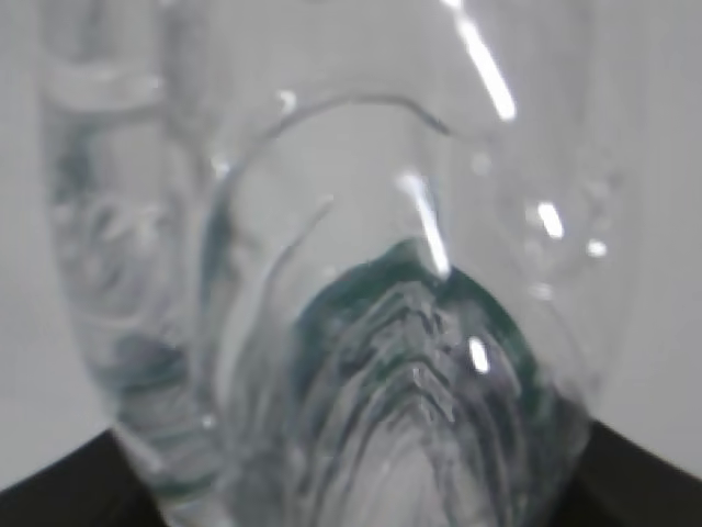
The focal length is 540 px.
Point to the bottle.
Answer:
(362,331)

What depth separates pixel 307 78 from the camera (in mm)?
351

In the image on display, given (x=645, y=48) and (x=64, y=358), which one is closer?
(x=64, y=358)

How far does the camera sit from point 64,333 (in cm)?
30.0

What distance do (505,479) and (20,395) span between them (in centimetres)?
27.7

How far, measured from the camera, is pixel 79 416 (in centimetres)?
31.9

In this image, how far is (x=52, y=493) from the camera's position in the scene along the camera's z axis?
65mm

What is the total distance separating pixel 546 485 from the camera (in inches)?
2.98

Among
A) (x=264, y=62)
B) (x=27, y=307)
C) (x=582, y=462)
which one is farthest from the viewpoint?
(x=264, y=62)

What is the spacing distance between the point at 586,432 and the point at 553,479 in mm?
13

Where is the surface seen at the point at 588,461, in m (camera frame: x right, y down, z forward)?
(0.031, 0.029, 0.072)

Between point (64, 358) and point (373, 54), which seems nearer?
point (64, 358)

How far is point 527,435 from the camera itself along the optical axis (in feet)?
0.271

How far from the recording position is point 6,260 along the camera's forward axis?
0.862 feet

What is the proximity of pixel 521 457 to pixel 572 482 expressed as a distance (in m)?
0.020

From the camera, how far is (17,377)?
0.913ft

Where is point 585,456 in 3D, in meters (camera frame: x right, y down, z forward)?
(0.032, 0.029, 0.074)

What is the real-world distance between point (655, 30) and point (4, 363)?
0.436m
